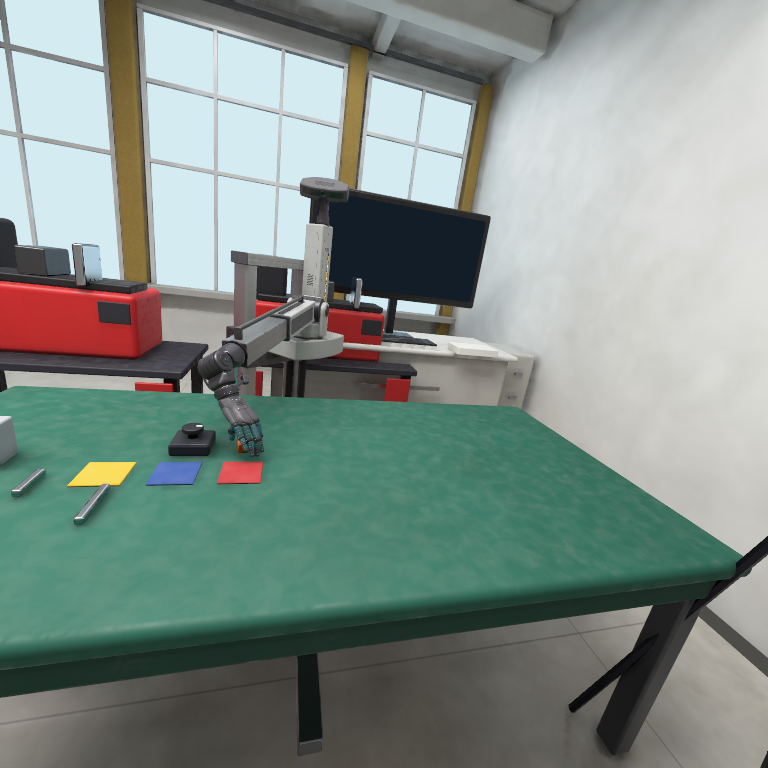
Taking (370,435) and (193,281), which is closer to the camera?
(370,435)

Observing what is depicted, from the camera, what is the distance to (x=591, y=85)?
8.345ft

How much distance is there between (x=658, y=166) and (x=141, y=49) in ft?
13.280

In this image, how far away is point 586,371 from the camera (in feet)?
8.050

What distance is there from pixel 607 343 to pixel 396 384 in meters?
1.358

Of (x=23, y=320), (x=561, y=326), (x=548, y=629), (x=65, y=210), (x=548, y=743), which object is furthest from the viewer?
(x=65, y=210)

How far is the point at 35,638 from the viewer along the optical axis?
49.9 centimetres

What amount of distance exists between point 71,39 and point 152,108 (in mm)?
673

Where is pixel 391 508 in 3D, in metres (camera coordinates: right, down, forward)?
(0.018, 0.299, 0.875)

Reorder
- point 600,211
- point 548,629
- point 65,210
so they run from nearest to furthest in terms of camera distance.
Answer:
1. point 548,629
2. point 600,211
3. point 65,210

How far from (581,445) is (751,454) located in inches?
36.62

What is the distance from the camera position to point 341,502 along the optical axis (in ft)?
2.858

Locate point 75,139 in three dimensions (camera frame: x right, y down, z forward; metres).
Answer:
(-2.697, -2.137, 3.188)

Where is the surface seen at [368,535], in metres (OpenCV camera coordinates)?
(-0.033, 0.322, 0.776)

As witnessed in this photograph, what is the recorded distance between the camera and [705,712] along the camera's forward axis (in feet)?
4.107

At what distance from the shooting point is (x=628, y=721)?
1.049 meters

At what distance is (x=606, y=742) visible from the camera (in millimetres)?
1110

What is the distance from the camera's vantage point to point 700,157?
1834mm

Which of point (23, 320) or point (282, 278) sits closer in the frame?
point (23, 320)

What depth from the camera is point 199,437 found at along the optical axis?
1003 millimetres

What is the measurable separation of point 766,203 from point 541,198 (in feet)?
5.399

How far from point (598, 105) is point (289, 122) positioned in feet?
8.727

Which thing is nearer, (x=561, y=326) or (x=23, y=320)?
(x=23, y=320)
